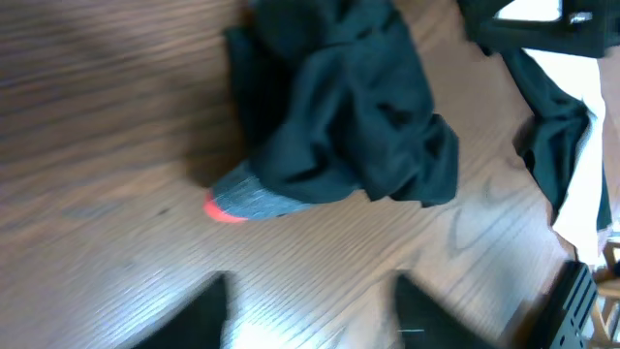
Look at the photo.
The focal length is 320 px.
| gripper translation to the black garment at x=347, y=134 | 2.0 cm to the right / 1.5 cm up / 9.7 cm forward. |
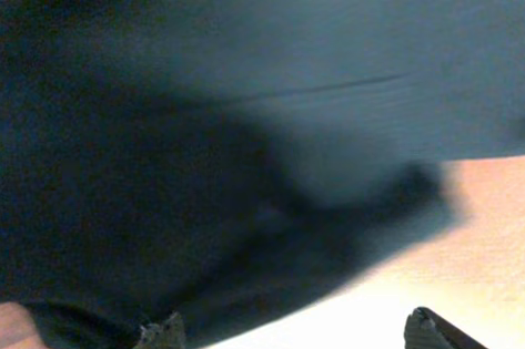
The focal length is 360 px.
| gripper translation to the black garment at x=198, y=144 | 3.8 cm to the left / 2.9 cm up / 6.8 cm forward. |
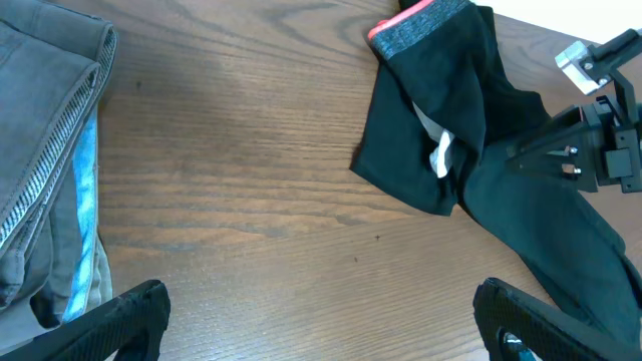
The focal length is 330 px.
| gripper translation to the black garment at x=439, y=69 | 15.8 cm to the right / 1.3 cm up / 39.6 cm forward. |
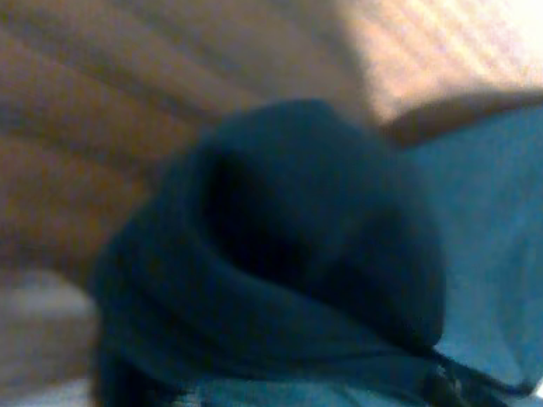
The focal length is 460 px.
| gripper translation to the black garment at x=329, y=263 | 0.4 cm to the right / 1.4 cm up / 2.8 cm forward. |
